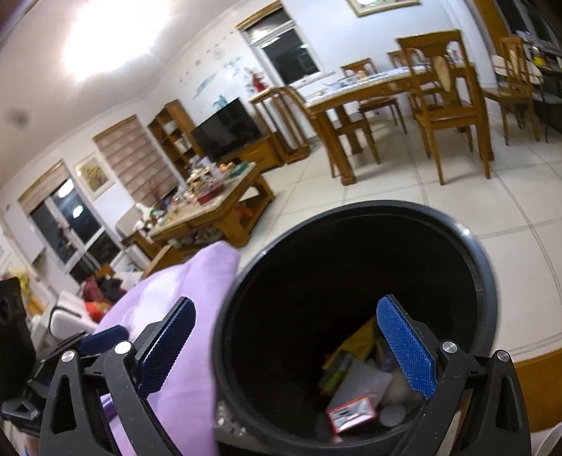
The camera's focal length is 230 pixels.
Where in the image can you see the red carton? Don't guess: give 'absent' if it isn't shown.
(351,413)

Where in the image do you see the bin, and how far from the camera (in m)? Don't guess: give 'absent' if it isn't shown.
(319,268), 0.32 metres

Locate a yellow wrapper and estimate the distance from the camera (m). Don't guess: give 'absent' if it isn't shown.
(356,345), 0.35 metres

